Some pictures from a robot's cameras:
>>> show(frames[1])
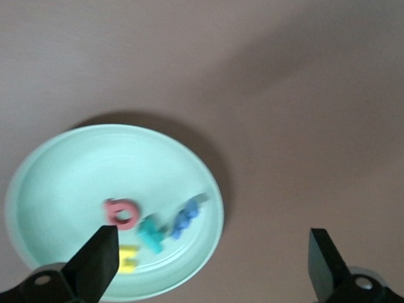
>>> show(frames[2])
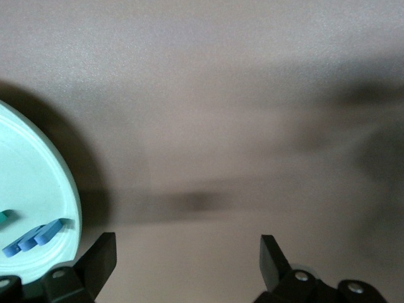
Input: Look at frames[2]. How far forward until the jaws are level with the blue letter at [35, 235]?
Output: 0.032 m.
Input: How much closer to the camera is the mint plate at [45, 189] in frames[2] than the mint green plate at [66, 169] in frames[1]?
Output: 0.102 m.
